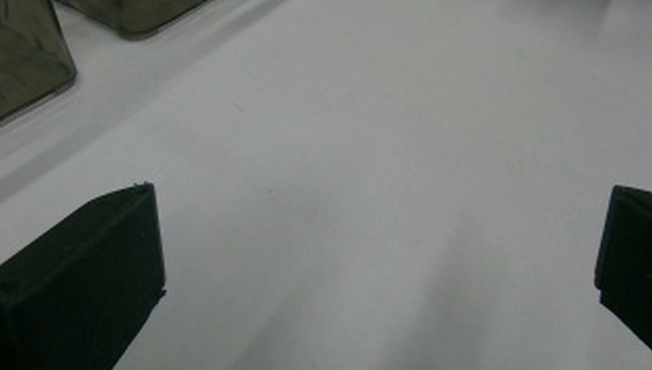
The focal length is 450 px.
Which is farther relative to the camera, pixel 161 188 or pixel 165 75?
pixel 165 75

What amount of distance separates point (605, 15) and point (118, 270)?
33.1cm

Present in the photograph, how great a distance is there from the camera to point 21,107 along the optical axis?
0.17m

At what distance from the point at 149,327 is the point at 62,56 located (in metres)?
0.12

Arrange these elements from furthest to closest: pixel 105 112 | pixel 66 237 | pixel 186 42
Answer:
pixel 186 42, pixel 105 112, pixel 66 237

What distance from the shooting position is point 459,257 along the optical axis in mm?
157

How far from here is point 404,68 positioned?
22.3 centimetres

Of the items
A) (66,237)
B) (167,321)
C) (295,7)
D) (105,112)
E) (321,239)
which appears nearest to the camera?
(66,237)

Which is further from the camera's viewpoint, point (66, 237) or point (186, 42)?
point (186, 42)

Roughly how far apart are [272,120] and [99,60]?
0.279 ft

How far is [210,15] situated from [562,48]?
0.20 meters

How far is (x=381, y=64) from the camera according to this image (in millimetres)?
224

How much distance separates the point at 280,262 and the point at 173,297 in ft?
0.11

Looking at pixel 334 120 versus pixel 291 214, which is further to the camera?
pixel 334 120

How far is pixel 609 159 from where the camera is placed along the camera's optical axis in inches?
7.81

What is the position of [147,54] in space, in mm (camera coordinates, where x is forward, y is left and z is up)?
(208, 83, 61)

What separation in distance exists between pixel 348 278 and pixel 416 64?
12.8 centimetres

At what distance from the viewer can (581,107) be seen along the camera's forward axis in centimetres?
22.0

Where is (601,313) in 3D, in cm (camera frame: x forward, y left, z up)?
(14.9, -9.4, -4.4)

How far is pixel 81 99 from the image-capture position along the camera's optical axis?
0.609 feet

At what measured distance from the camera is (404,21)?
252 mm

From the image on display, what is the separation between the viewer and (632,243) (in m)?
0.08

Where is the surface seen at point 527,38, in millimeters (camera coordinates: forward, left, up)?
(257, -119, 87)
